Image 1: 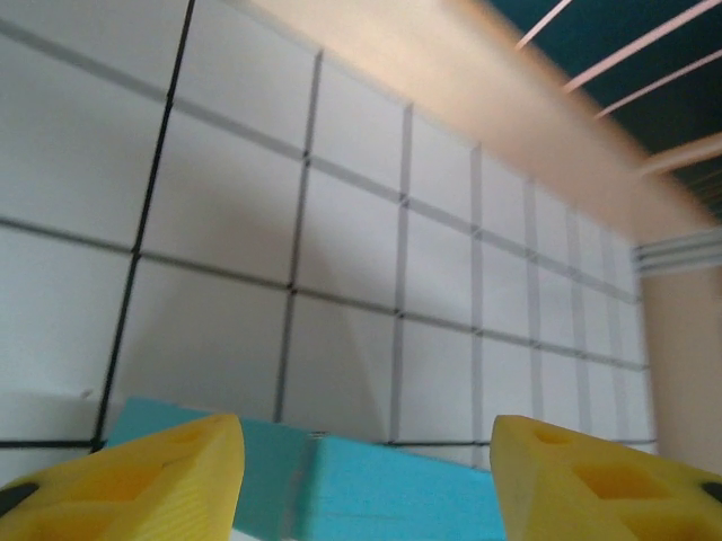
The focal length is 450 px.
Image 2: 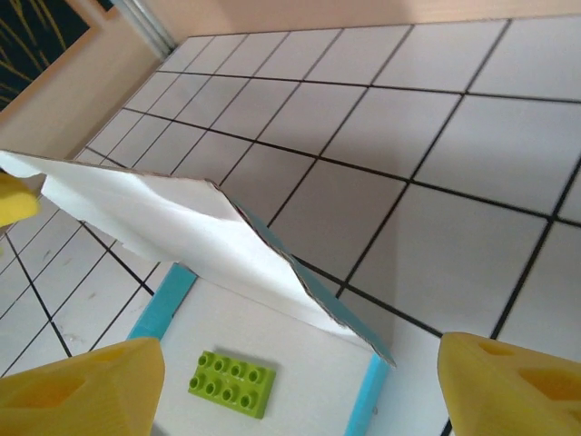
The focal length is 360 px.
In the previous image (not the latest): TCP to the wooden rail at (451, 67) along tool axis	34 cm
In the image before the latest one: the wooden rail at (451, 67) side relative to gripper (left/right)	right
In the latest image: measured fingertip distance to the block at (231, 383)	18 cm
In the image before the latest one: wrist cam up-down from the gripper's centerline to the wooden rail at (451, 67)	up by 6 cm
